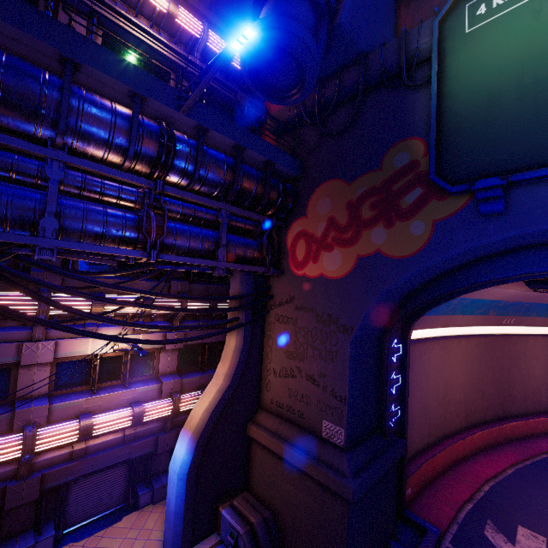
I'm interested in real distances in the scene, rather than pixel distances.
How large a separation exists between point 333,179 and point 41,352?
41.1 feet

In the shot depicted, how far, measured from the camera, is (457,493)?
47.2 feet

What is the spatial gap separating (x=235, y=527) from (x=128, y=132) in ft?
45.0

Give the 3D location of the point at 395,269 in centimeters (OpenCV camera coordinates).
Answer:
(396, -15, 895)

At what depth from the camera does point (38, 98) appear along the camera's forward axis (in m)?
6.19

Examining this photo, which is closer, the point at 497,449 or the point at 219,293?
the point at 219,293

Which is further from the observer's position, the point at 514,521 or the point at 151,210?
the point at 514,521

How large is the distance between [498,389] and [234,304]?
22.0m

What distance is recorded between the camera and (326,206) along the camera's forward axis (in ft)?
36.4

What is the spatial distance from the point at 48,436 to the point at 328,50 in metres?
16.8

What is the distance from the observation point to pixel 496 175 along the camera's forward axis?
676 centimetres

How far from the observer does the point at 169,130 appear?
844 centimetres

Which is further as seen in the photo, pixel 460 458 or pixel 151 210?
pixel 460 458

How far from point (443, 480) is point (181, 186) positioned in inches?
794

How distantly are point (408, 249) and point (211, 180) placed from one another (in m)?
6.93

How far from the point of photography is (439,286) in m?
10.3

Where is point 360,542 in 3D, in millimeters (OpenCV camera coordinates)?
(2996, 9253, 9445)

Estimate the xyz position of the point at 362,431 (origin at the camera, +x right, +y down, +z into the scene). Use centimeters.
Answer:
(337, 601, 1042)

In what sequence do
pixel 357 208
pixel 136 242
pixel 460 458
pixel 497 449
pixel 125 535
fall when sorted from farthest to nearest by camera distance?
pixel 497 449, pixel 460 458, pixel 125 535, pixel 357 208, pixel 136 242

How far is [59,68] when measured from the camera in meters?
6.80

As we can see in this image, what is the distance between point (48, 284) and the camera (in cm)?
708

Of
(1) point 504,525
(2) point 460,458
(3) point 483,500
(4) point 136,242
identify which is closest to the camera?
(4) point 136,242

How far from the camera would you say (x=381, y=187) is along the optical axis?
31.2 feet
